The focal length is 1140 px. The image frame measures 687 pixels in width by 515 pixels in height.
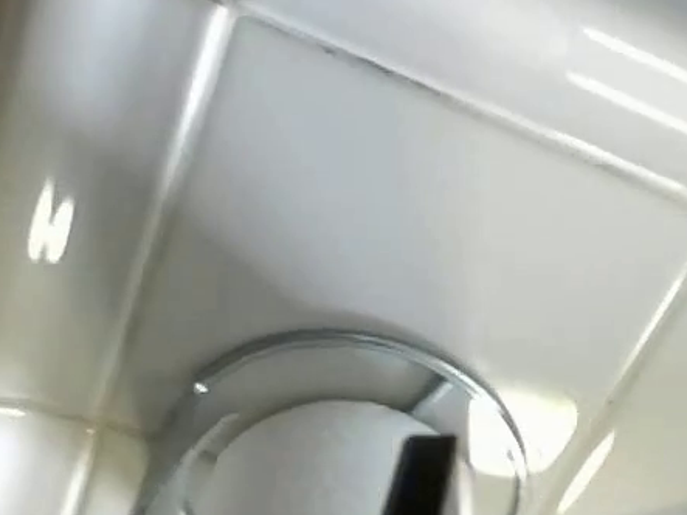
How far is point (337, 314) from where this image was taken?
0.364 meters

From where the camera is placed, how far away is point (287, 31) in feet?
1.040

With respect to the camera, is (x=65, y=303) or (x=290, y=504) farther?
(x=65, y=303)

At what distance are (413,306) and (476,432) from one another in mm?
52

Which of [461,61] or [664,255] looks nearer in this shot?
[461,61]

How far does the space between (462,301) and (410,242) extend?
26 mm

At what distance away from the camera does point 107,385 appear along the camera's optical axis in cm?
38.5

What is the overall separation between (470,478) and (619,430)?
2.11 inches

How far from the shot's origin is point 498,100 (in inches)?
12.61

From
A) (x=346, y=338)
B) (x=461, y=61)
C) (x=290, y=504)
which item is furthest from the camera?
(x=346, y=338)

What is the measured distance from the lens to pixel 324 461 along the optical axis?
35.1 cm

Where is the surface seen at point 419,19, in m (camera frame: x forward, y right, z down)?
(0.311, 0.021, -0.063)

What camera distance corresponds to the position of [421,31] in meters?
0.312

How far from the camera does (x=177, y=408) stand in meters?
0.384

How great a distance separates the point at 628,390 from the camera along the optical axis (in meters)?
0.368

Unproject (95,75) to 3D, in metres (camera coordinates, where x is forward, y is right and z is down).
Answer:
(0.328, -0.065, -0.048)

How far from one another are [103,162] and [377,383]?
107 millimetres

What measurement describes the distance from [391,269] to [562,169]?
2.43 inches

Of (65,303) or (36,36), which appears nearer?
(36,36)

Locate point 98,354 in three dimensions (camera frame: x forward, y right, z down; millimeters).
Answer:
(379, -76, 31)

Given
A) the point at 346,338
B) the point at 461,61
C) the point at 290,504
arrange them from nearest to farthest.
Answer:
the point at 461,61 < the point at 290,504 < the point at 346,338

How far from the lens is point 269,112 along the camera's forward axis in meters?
0.330

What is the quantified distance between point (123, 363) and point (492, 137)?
0.142m
